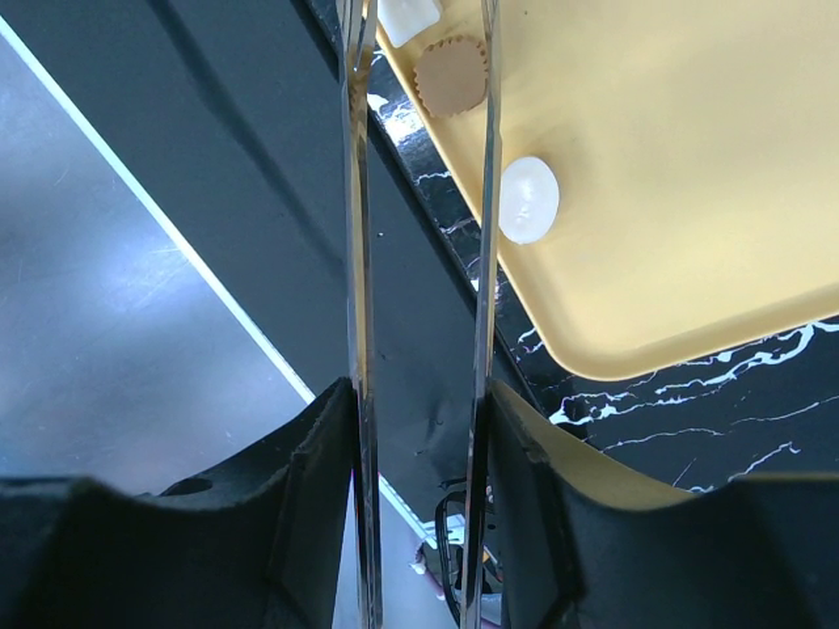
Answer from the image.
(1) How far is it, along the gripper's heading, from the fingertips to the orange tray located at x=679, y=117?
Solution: 0.116 m.
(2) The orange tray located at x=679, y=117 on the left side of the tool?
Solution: No.
